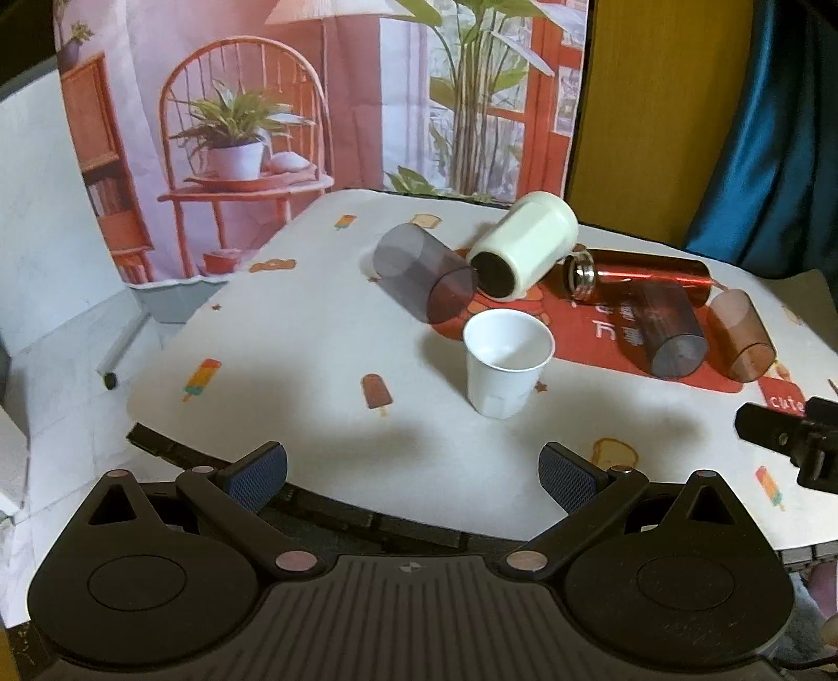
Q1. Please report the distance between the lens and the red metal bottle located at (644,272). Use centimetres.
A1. Approx. 38.1 centimetres

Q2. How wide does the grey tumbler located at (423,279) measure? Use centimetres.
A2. Approx. 7.6 centimetres

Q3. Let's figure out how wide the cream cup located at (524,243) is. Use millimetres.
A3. Approx. 76 millimetres

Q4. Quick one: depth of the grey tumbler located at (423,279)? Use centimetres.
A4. Approx. 35.6 centimetres

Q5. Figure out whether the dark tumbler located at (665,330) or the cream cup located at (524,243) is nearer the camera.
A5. The dark tumbler

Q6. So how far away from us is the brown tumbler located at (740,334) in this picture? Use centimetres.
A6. Approx. 31.5 centimetres

